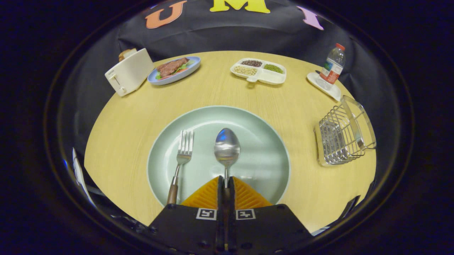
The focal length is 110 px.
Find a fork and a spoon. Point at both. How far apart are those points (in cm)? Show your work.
Fork: at (181, 159), depth ≈ 15.6 cm
Spoon: at (227, 149), depth ≈ 15.5 cm
Gap in the image plane ≈ 7.1 cm
Depth gap = 15.6 - 15.5 = 0.1 cm
Total distance = sqrt(gap in the image plane^2 + depth gap^2) = sqrt(7.1^2 + 0.1^2) = 7.1 cm
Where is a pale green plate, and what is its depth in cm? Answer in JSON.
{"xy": [262, 166], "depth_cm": 15.1}
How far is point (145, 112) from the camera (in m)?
0.224
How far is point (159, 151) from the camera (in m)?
0.153
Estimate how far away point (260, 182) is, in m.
0.138
